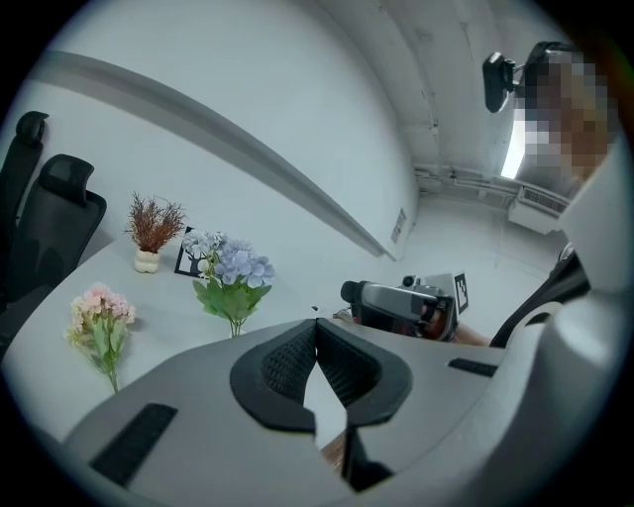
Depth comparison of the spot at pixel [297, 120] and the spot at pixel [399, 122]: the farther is the spot at pixel [399, 122].
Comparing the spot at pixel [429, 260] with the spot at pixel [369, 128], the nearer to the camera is the spot at pixel [369, 128].
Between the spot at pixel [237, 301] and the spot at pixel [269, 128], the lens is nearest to the spot at pixel [237, 301].
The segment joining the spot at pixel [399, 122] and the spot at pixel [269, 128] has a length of 194.1 centimetres.
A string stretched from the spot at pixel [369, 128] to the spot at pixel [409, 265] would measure 234.3 centimetres.
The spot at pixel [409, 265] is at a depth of 251.5 centimetres.
